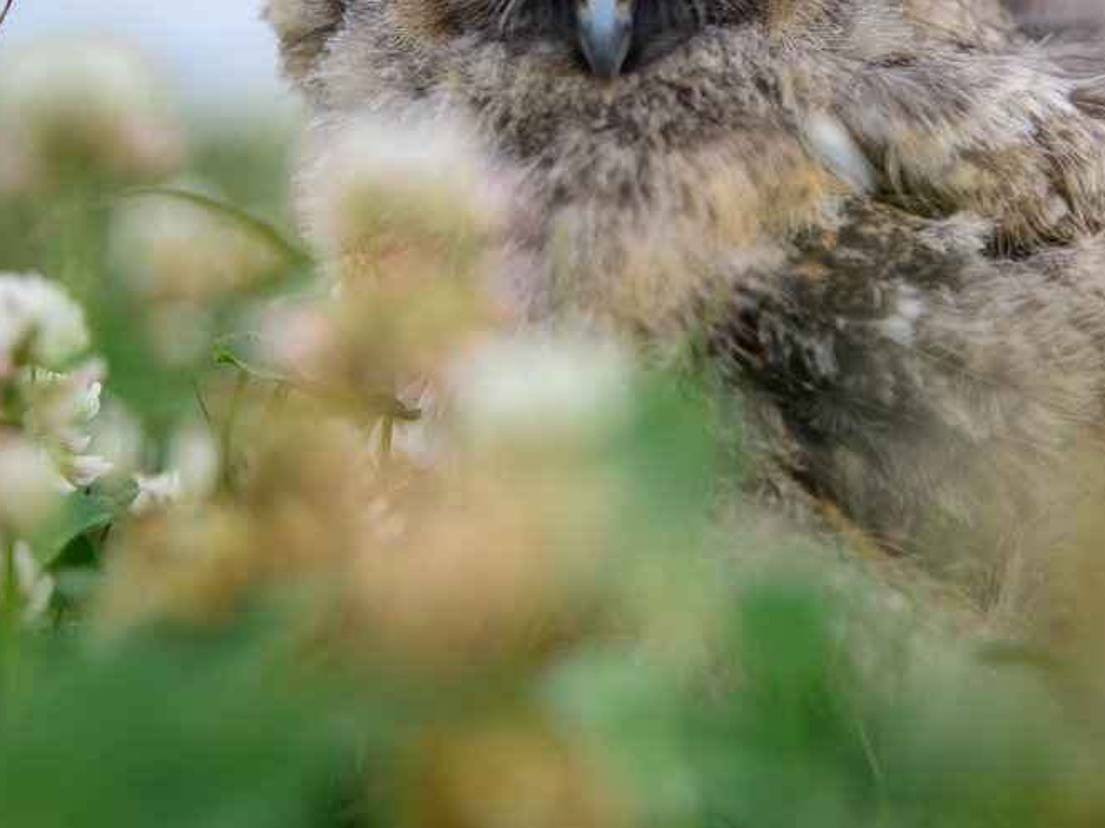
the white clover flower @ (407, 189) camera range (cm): 19
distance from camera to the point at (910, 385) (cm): 18
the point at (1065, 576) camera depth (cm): 18
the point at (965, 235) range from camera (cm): 18
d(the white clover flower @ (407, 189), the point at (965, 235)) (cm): 6
